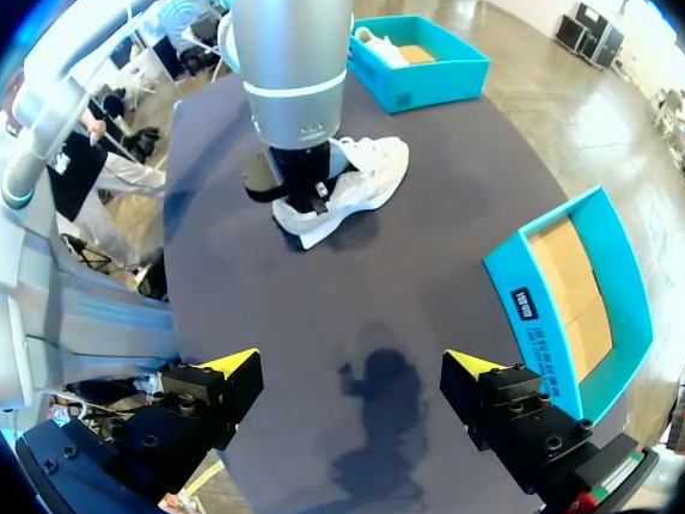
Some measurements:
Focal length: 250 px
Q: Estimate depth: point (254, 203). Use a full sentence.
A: The camera's distance to point (254, 203) comes out to 20.2 inches.
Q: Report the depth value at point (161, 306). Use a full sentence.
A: The depth of point (161, 306) is 30.3 inches.
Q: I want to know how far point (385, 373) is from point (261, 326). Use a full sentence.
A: Between point (385, 373) and point (261, 326), the distance is 9.3 inches.
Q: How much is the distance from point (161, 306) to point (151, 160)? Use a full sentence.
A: The real-world distance between point (161, 306) and point (151, 160) is approximately 77.0 inches.
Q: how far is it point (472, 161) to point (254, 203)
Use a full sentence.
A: Going straight from point (472, 161) to point (254, 203) covers 19.4 inches.
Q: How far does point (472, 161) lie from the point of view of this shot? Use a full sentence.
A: Along the camera's viewing axis, point (472, 161) is 19.0 inches out.
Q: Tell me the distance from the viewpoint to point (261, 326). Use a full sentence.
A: Point (261, 326) lies at roughly 17.1 inches from the camera.
